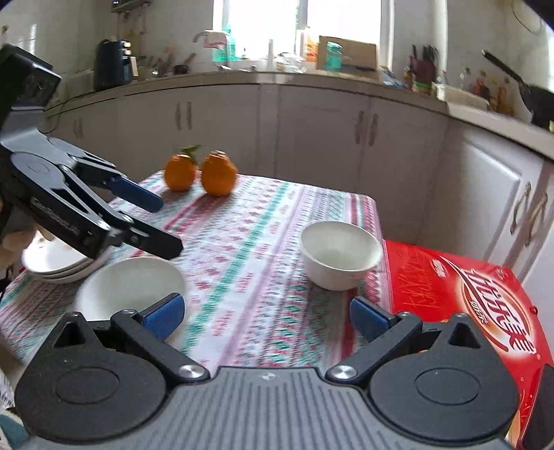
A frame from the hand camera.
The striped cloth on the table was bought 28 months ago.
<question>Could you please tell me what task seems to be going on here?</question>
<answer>Handling tableware on a table</answer>
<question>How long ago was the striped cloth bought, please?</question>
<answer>28 months ago</answer>
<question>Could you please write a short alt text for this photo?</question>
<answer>Black grippers reach over a kitchen table with white bowls, a striped cloth and small orange gourds.</answer>
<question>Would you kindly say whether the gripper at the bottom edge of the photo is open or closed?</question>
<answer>It is open</answer>
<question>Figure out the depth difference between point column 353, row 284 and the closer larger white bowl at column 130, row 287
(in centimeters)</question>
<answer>The additional distance from the camera to point column 353, row 284, beyond the larger white bowl at column 130, row 287, is 4.9cm.</answer>
